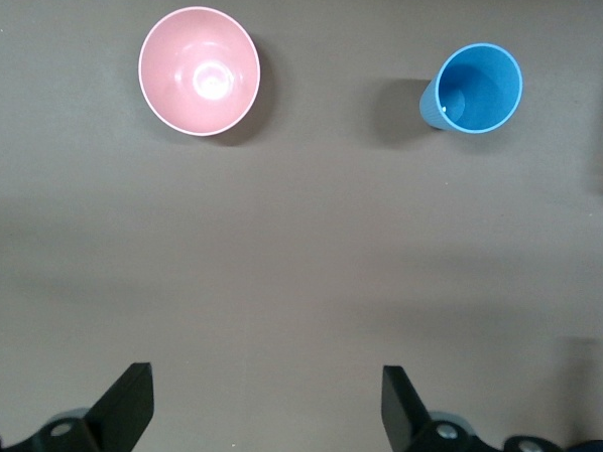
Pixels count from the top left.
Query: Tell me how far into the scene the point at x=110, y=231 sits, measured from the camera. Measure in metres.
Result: Maybe 0.511m.
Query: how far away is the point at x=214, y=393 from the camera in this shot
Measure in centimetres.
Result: The camera is 54.3cm from the point at x=214, y=393.
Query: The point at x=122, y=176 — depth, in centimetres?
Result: Looks like 50.0cm.
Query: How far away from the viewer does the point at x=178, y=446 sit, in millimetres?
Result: The camera is 560mm from the point at x=178, y=446.
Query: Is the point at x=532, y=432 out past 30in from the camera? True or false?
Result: False
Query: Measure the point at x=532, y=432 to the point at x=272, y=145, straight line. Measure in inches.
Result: Around 21.0in.
